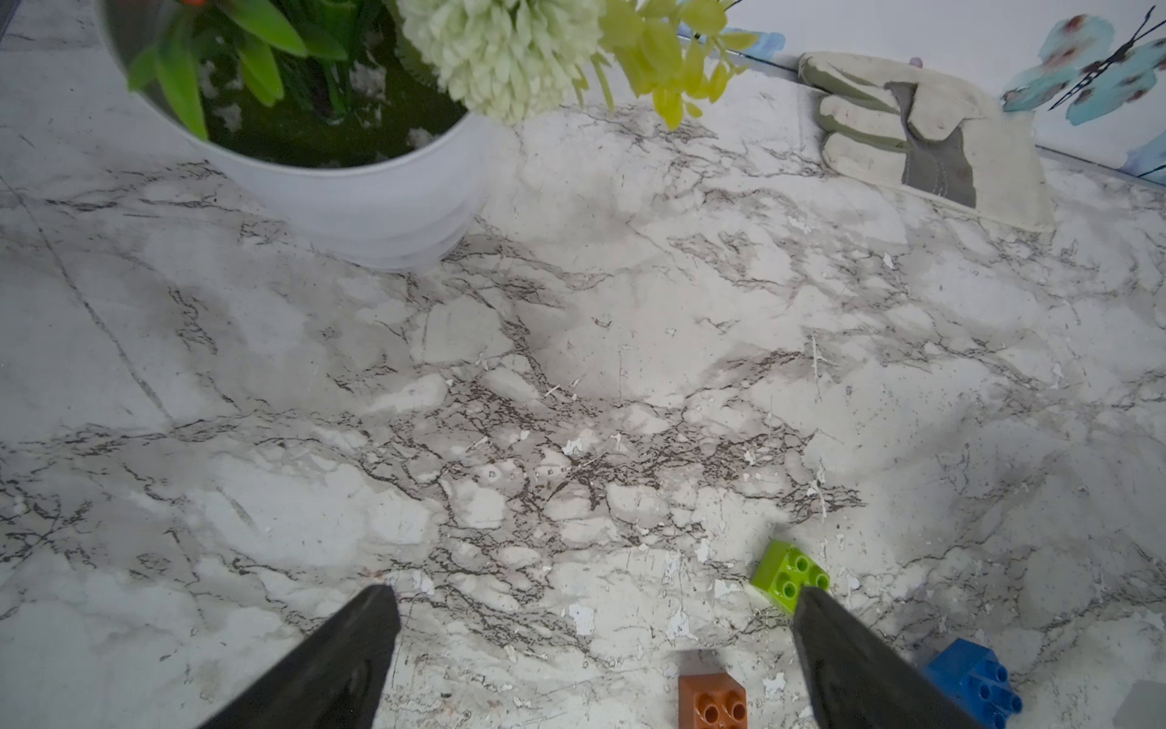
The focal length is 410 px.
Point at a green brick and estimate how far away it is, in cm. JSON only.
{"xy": [788, 573], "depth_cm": 24.2}
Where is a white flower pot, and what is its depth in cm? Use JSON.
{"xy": [353, 209], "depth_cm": 15.2}
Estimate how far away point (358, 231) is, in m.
0.168
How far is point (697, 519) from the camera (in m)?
0.254
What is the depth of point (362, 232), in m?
0.170
